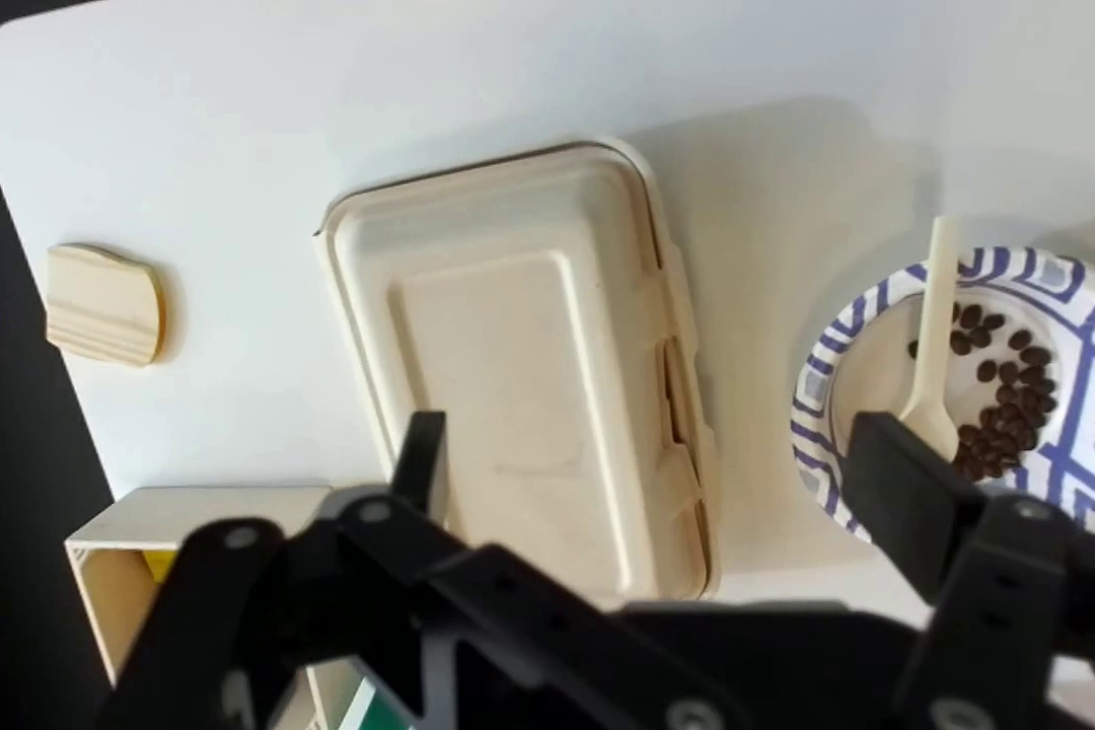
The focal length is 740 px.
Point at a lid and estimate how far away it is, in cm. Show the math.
Location: (514, 310)
Endpoints: (385, 437), (693, 344)
Size in the image = sqrt((693 - 385)**2 + (437 - 344)**2) = 322 px
Actual size ~ 14.8 cm
Depth = focal length * actual size / size in the image = 740 * 14.8 / 322 = 34.0 cm
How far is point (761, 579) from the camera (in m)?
0.413
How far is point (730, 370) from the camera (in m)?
0.377
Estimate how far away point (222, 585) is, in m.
0.098
